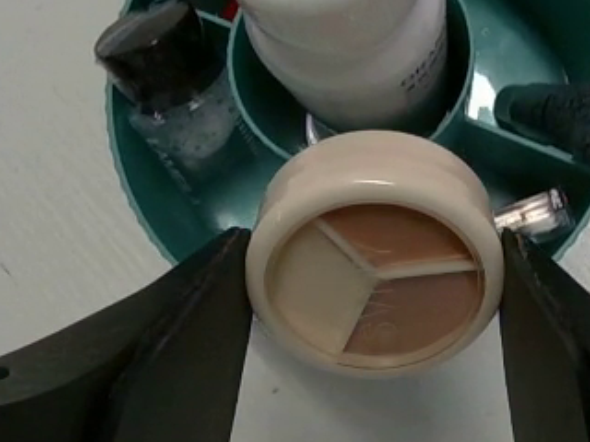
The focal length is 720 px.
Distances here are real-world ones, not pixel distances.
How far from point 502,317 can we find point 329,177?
47mm

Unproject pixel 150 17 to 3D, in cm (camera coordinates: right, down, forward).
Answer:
(-4.0, -5.6, 20.4)

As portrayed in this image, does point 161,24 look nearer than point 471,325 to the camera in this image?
No

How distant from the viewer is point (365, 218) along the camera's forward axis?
135 millimetres

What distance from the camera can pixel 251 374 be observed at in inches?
11.69

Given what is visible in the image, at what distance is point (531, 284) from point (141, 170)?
0.453ft

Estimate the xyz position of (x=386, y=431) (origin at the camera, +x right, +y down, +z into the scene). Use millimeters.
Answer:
(36, 82, 285)

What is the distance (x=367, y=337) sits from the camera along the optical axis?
14.6 cm

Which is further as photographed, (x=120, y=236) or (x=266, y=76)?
(x=120, y=236)

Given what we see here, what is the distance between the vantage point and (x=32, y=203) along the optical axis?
0.32m

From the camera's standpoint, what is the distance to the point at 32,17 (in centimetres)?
32.9

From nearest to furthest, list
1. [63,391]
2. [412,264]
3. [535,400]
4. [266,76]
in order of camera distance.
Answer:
[63,391] → [535,400] → [412,264] → [266,76]

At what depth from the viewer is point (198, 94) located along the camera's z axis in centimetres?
20.7

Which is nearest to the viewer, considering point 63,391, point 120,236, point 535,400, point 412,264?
point 63,391

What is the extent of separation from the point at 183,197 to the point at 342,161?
0.360 feet

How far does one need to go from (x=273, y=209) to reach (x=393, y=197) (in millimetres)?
22

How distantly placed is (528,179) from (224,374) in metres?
0.13

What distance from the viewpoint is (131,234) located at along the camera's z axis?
311mm

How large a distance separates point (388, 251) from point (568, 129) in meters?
0.08

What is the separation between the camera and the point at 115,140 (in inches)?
8.45

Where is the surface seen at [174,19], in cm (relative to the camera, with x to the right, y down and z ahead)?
(-3.2, -5.5, 19.9)

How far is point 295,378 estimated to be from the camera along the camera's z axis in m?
0.29

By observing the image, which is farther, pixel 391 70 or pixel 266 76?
pixel 266 76
